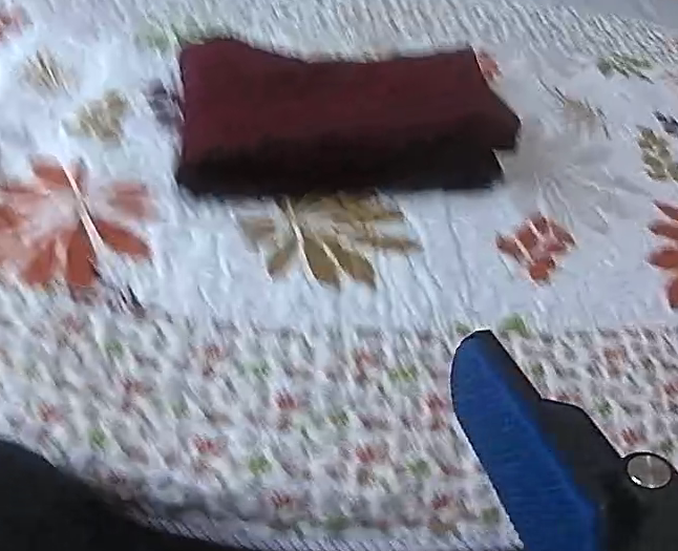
Could you estimate how far the surface at 164,359 is from the camera?
A: 11.0 centimetres
B: 21.3 centimetres
C: 41.3 centimetres
D: 5.7 centimetres
-> C
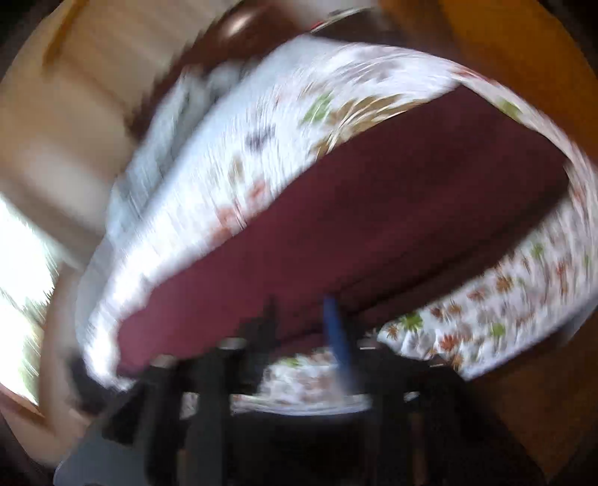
Could you estimate how far the surface at 260,185 is from the camera?
A: 14.5 centimetres
B: 9.3 centimetres
C: 35.1 centimetres
D: 22.6 centimetres
-> C
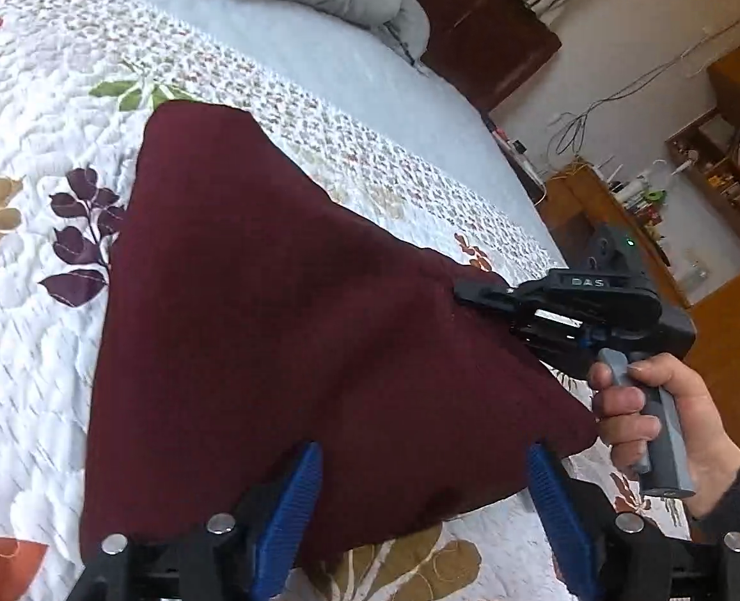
Could you estimate how far the surface at 592,158 is from the camera?
A: 209.0 centimetres
B: 845.4 centimetres
C: 420.4 centimetres
-> A
